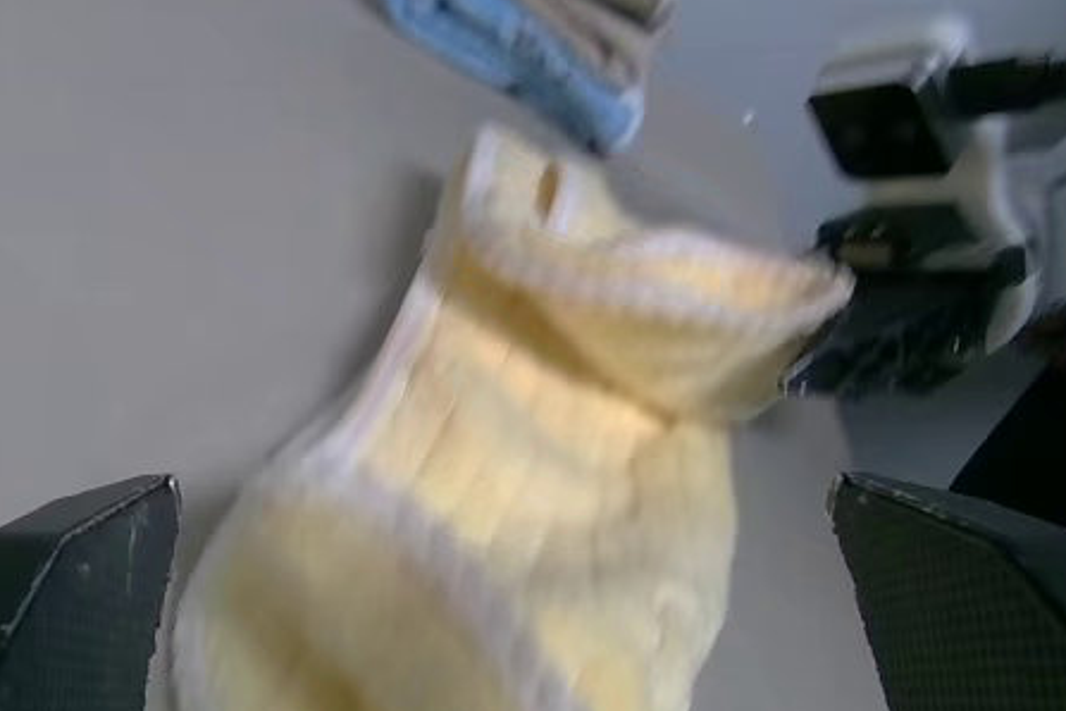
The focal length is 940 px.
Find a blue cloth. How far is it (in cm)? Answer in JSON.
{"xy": [444, 8], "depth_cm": 49.5}
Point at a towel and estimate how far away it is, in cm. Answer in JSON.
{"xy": [449, 616], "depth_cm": 14.4}
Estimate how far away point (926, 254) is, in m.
0.30
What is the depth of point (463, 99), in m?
0.47
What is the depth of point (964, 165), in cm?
30.3
